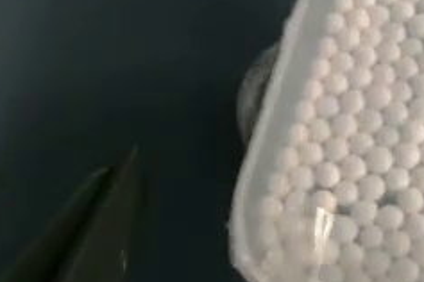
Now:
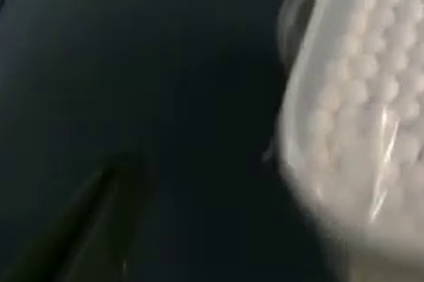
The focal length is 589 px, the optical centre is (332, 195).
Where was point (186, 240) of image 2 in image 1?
[136, 259]
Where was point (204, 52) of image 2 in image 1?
[145, 82]
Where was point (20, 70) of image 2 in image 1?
out of view
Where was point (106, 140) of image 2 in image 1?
[59, 169]
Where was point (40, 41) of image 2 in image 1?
out of view
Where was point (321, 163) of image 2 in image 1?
moved
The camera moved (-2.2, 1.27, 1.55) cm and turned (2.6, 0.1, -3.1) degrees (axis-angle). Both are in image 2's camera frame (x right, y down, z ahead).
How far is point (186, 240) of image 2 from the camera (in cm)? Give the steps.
In image 1: (136, 259)
Lens distortion: small
Without the rotation = (136, 259) rotated by (-2.6, -0.1, 3.1) degrees = (130, 275)
Shift in x = 130 − 186 = -56 px
Pixels from centre = 130 − 332 = -202 px
Depth = (focal length × move right − pixels from centre × move ahead) ÷ shift = (589 × (-2.2) − (-202) × 1.55) ÷ (-56) = (-1295.8 − (-313.1)) ÷ (-56) = -982.7 ÷ (-56) = 17.5 cm
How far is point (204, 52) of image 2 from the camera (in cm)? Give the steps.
In image 1: (145, 82)
Lens distortion: small
Without the rotation = (145, 82) rotated by (-2.6, -0.1, 3.1) degrees = (151, 100)
Shift in x = 151 − 204 = -53 px
Pixels from centre = 151 − 332 = -181 px
Depth = (focal length × move right − pixels from centre × move ahead) ÷ shift = (589 × (-2.2) − (-181) × 1.55) ÷ (-53) = (-1295.8 − (-280.55)) ÷ (-53) = -1015.25 ÷ (-53) = 19.2 cm
